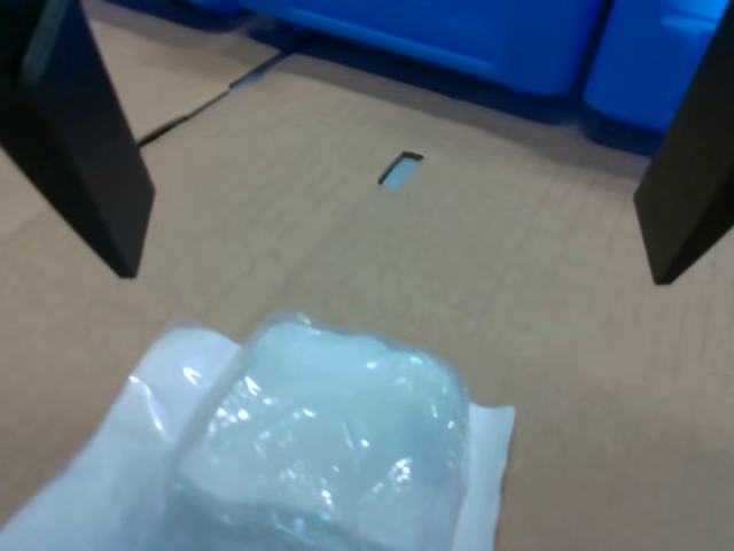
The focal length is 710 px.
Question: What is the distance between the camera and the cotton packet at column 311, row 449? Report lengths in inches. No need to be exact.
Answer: The depth is 5 in.

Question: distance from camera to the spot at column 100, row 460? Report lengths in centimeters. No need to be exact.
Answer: About 15 cm.

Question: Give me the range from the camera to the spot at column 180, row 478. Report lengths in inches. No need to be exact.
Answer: Roughly 5 in.

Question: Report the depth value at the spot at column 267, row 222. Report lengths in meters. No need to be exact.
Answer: Around 0.22 m.

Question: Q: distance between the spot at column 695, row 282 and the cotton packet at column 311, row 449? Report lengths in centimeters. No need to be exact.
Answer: Around 15 cm.

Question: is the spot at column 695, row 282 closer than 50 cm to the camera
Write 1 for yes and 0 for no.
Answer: 1

